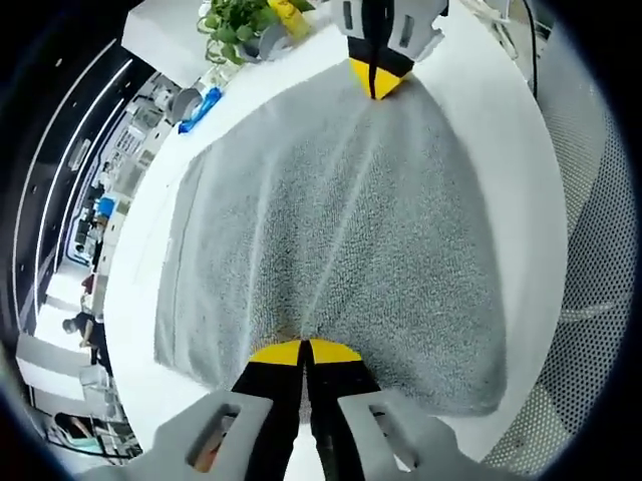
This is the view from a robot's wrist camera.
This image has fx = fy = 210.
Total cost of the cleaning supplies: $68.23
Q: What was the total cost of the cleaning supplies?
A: $68.23
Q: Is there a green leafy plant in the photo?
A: Yes
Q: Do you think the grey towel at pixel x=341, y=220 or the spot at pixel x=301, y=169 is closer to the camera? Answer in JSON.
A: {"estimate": "grey towel at pixel x=341, y=220"}
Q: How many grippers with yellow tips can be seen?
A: Two
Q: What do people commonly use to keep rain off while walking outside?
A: An umbrella
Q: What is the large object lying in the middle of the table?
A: A grey towel
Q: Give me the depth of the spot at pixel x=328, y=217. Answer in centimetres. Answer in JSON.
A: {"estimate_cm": 13.3}
